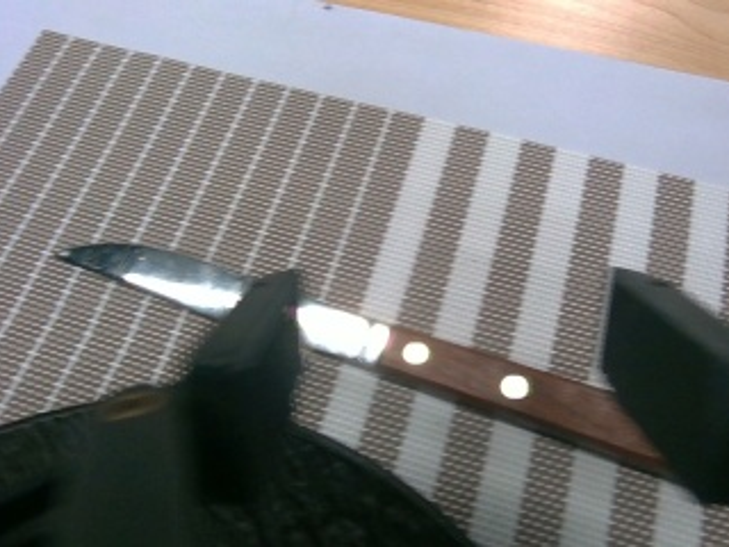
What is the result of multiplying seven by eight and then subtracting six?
The result is fifty.
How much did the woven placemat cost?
The photo does not show its price.
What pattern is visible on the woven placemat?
The placemat has light and brownish-grey stripes of varying widths.
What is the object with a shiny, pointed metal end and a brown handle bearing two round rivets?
Knife
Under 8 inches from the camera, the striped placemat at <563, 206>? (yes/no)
Yes
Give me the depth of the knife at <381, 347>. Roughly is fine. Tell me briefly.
It's 6 inches away.
